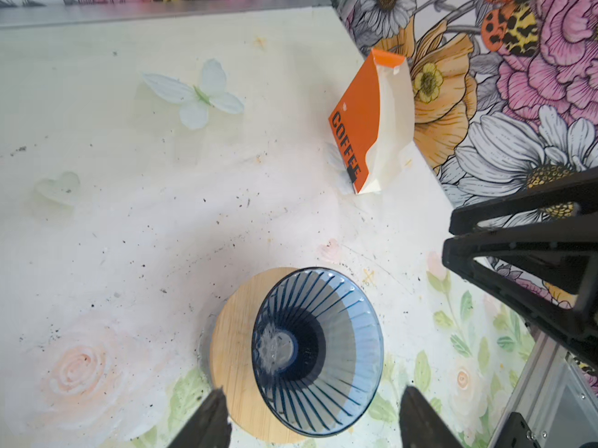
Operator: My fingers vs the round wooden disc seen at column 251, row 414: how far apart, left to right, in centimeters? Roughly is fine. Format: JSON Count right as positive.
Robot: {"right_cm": -4}
